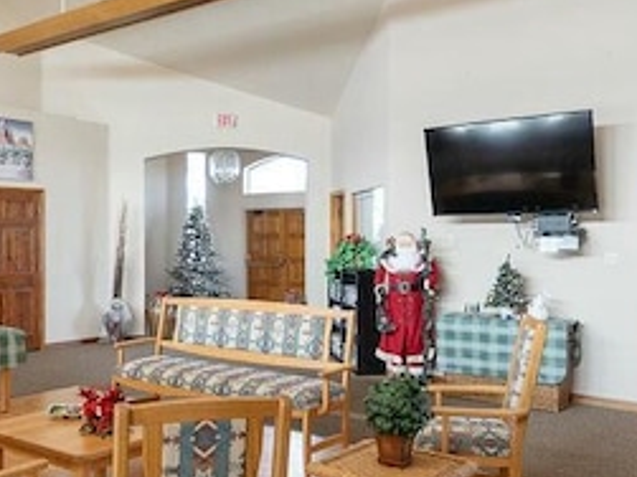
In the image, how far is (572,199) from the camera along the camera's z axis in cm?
649

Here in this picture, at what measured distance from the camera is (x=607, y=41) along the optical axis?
21.3 ft

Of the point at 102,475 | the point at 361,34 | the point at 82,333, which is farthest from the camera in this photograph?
the point at 82,333

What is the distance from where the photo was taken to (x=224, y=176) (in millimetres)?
11292

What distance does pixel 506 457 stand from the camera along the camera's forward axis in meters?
3.73

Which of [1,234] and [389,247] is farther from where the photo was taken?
[1,234]

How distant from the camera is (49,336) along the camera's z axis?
30.4ft

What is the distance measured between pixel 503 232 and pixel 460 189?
1.80 feet

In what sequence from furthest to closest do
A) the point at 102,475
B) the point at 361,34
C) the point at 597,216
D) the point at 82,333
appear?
the point at 82,333 → the point at 361,34 → the point at 597,216 → the point at 102,475

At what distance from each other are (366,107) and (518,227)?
2159 mm

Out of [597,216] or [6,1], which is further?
[6,1]

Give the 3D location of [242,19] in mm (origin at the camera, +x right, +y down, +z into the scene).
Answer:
(-848, -2369, 8085)

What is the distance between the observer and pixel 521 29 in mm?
6840

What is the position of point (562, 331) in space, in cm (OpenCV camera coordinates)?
(189, 72, 643)

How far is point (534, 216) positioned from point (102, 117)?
5.78m

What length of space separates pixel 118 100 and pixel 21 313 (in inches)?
119

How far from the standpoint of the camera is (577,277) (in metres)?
6.75

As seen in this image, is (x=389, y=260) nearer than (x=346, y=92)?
Yes

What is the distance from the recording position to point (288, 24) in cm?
803

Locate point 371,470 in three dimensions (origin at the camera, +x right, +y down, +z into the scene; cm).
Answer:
(18, 86, 294)

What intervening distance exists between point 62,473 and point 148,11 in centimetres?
360

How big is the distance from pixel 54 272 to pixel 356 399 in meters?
4.63

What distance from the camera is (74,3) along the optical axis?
8453 mm
